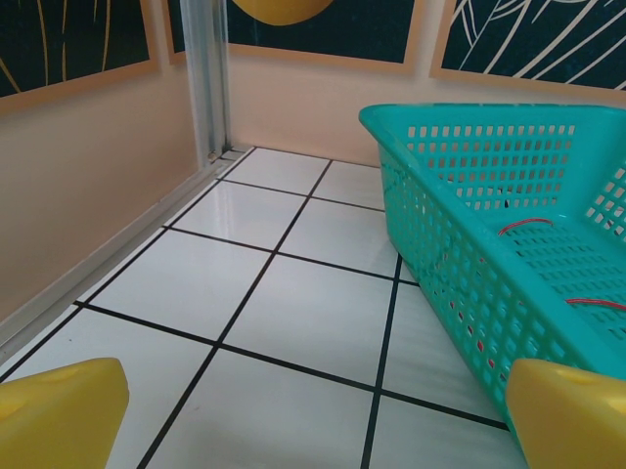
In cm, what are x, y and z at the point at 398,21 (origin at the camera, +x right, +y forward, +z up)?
(9.4, 41.3, 23.2)

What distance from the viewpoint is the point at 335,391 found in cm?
21.6

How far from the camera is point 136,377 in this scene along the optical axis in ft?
0.707

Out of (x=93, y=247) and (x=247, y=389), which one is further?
(x=93, y=247)

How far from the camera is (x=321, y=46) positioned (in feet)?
1.471

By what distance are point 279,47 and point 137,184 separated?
232 millimetres

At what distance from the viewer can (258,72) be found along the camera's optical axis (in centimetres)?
48.5

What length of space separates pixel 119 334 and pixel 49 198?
0.147m

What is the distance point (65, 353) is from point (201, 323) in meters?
0.079

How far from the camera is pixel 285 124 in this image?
51.2 cm

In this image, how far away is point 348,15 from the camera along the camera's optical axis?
1.390 feet

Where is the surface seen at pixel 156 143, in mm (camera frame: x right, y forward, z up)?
(-172, 429, 104)

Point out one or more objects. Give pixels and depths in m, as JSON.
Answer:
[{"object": "teal basket", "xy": [440, 244], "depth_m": 0.224}]

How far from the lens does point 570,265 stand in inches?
12.61

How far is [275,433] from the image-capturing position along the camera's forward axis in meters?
0.194

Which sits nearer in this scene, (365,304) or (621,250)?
(365,304)

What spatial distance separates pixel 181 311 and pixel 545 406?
0.740ft

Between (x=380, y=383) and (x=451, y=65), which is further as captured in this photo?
(x=451, y=65)
